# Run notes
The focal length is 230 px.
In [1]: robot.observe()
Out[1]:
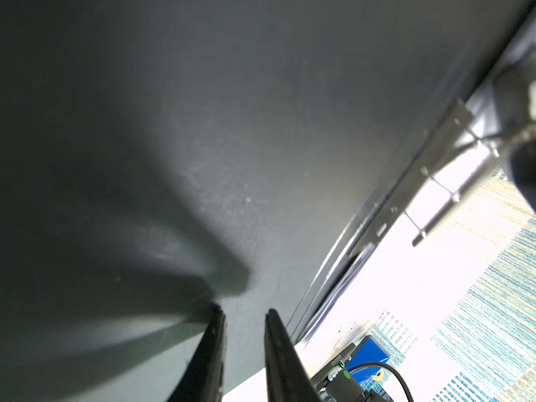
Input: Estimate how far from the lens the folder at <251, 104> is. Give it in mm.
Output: 45
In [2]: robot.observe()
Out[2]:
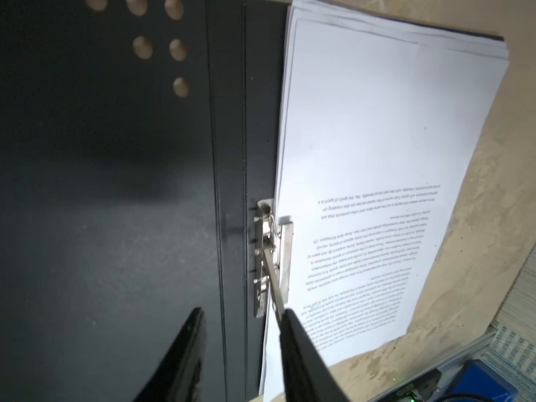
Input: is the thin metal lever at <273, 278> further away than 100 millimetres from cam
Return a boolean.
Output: True
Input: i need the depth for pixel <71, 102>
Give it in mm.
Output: 87
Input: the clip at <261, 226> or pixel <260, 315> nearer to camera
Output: clip at <261, 226>
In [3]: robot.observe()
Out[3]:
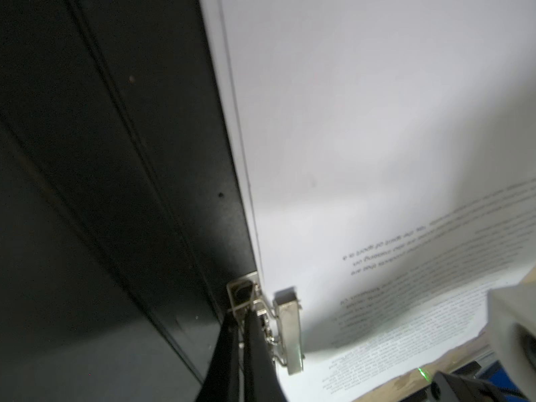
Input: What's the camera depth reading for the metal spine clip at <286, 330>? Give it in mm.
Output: 110
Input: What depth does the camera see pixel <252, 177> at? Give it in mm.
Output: 63
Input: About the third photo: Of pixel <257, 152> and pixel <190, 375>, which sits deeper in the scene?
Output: pixel <190, 375>
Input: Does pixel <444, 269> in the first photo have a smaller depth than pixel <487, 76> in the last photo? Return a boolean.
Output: False
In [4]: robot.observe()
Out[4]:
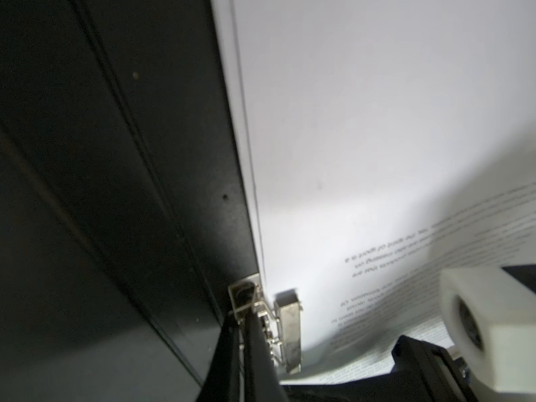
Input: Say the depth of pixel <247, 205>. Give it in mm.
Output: 67
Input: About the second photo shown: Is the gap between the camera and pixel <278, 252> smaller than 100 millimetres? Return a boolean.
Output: False
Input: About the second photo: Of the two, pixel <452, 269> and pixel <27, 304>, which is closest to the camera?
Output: pixel <27, 304>
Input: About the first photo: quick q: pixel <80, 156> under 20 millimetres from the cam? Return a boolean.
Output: False
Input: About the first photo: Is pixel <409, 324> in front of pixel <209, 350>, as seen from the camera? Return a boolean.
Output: False
